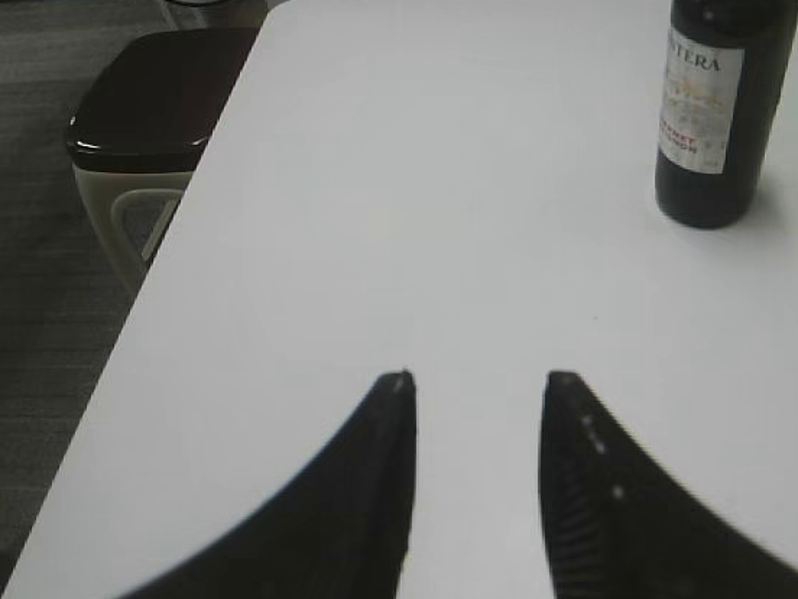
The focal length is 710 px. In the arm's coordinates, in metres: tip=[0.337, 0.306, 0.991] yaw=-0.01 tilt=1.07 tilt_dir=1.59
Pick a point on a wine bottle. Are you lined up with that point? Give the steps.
Wine bottle: pixel (723, 71)
Spot straight below the gripper: below the image
Error right in the image ≈ 0.124 m
Error up in the image ≈ 0.255 m
Image right, in the arm's axes = (cos(yaw), sin(yaw)) = (cos(-0.01), sin(-0.01)) = (1.000, -0.010)
Image up, in the arm's axes = (-sin(yaw), cos(yaw)) = (0.010, 1.000)
Move = error right × image right + error up × image up = 0.124 × (1.000, -0.010) + 0.255 × (0.010, 1.000) = (0.127, 0.254) m
Target = tip + move = (0.337, 0.306) + (0.127, 0.254) = (0.464, 0.560) m
Distance to move = √(0.127² + 0.254²) = 0.284 m
Lined up (within 0.02 m)? 0.284 ≥ 0.02, so no
